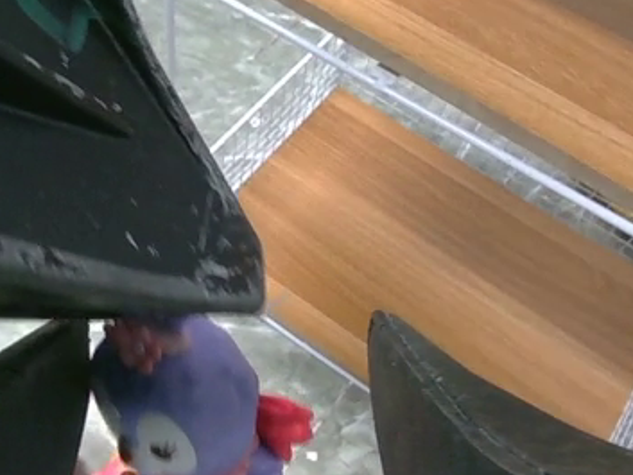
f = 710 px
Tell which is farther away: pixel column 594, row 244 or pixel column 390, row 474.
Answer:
pixel column 594, row 244
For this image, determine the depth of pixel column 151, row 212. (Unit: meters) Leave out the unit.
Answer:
0.094
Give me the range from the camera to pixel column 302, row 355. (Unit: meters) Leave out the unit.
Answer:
0.461
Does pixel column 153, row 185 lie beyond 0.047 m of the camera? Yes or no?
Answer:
Yes.
